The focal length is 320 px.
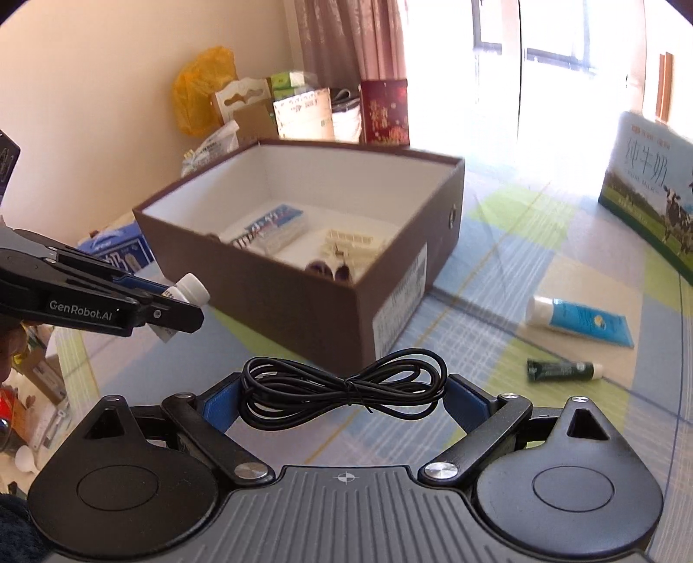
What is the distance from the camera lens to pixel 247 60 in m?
1.476

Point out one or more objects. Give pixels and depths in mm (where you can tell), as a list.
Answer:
- blue-and-white tube (578, 318): 258 mm
- small dark green tube (563, 370): 233 mm
- coiled black cable (346, 383)
- box (302, 303): 227 mm

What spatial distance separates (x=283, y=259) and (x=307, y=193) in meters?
0.142

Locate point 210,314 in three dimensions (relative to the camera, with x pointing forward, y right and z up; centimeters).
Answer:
(34.8, -15.1, -1.8)

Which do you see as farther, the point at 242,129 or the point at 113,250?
the point at 242,129

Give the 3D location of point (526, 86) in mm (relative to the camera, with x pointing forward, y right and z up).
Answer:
(1136, 894, 1038)

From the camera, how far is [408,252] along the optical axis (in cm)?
24.0

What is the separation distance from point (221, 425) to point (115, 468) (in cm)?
5.5

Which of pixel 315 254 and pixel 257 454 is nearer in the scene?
pixel 257 454

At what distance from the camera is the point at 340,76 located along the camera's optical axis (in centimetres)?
158.0

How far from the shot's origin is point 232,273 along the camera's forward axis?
0.264m

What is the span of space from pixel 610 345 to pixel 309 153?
455 mm

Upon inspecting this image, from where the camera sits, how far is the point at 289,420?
0.116 m

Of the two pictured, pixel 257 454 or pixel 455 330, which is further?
pixel 455 330

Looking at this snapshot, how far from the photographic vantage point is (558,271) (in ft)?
1.095

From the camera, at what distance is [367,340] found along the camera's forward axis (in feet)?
0.732

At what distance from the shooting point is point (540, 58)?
3.568ft

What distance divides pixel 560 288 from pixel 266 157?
46.4 centimetres
